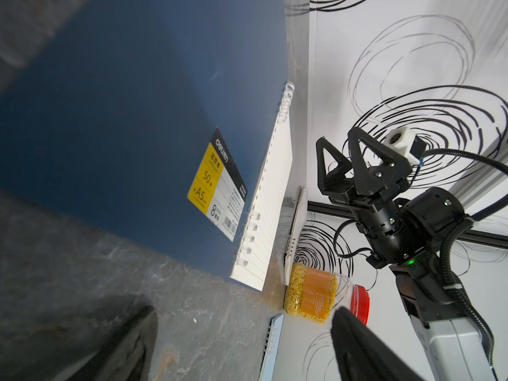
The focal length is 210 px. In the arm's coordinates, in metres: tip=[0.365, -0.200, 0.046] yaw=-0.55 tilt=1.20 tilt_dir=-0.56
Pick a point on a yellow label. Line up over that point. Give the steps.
Yellow label: pixel (202, 188)
Going straight down, the gripper lands at: (175, 286)
Error right in the picture ≈ 0.032 m
Error up in the picture ≈ 0.036 m
Picture right, in the arm's axes = (cos(yaw), sin(yaw)) = (cos(-0.55), sin(-0.55)) = (0.853, -0.523)
Picture up, in the arm's axes = (-sin(yaw), cos(yaw)) = (0.523, 0.853)
Move = error right · picture right + error up · picture up = 0.032 · (0.853, -0.523) + 0.036 · (0.523, 0.853) = (0.046, 0.014) m
New position = tip + move = (0.365, -0.200) + (0.046, 0.014) = (0.411, -0.186) m
Length of the move = √(0.046² + 0.014²) = 0.048 m
Lined up to begin with (within 0.02 m)? 0.048 ≥ 0.02, so no
